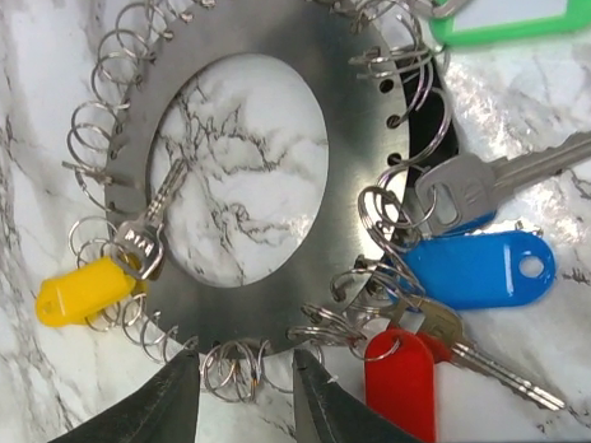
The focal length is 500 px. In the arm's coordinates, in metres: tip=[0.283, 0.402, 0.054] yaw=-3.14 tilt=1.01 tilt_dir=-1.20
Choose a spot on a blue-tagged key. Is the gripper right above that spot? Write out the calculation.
Blue-tagged key: at (506, 269)
Going straight down, the gripper lands at: (289, 352)
Offset right in the image ≈ 0.069 m
Offset up in the image ≈ 0.026 m
Image right, in the arm's axes = (cos(yaw), sin(yaw)) = (cos(-3.14), sin(-3.14)) = (-1.000, -0.002)
Image up, in the arm's axes = (-sin(yaw), cos(yaw)) = (0.002, -1.000)
Move = offset right × image right + offset up × image up = 0.069 × (-1.000, -0.002) + 0.026 × (0.002, -1.000) = (-0.069, -0.026) m
Target = tip + move = (0.283, 0.402) + (-0.069, -0.026) = (0.214, 0.376) m
Length of the move = √((-0.069)² + (-0.026)²) = 0.074 m
Lined up (within 0.02 m)? 0.074 ≥ 0.02, so no
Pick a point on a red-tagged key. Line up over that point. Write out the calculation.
Red-tagged key: at (401, 377)
Going straight down, the gripper lands at: (289, 352)
Offset right in the image ≈ 0.039 m
Offset up in the image ≈ -0.007 m
Image right, in the arm's axes = (cos(yaw), sin(yaw)) = (cos(-3.14), sin(-3.14)) = (-1.000, -0.002)
Image up, in the arm's axes = (-sin(yaw), cos(yaw)) = (0.002, -1.000)
Move = offset right × image right + offset up × image up = 0.039 × (-1.000, -0.002) + (-0.007) × (0.002, -1.000) = (-0.039, 0.007) m
Target = tip + move = (0.283, 0.402) + (-0.039, 0.007) = (0.244, 0.409) m
Length of the move = √((-0.039)² + 0.007²) = 0.040 m
Already lined up (within 0.02 m)? 0.040 ≥ 0.02, so no
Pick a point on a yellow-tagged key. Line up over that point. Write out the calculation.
Yellow-tagged key: at (70, 298)
Going straight down, the gripper lands at: (289, 352)
Offset right in the image ≈ -0.099 m
Offset up in the image ≈ 0.020 m
Image right, in the arm's axes = (cos(yaw), sin(yaw)) = (cos(-3.14), sin(-3.14)) = (-1.000, -0.002)
Image up, in the arm's axes = (-sin(yaw), cos(yaw)) = (0.002, -1.000)
Move = offset right × image right + offset up × image up = -0.099 × (-1.000, -0.002) + 0.020 × (0.002, -1.000) = (0.099, -0.020) m
Target = tip + move = (0.283, 0.402) + (0.099, -0.020) = (0.382, 0.382) m
Length of the move = √(0.099² + (-0.020)²) = 0.101 m
Already lined up (within 0.02 m)? 0.101 ≥ 0.02, so no
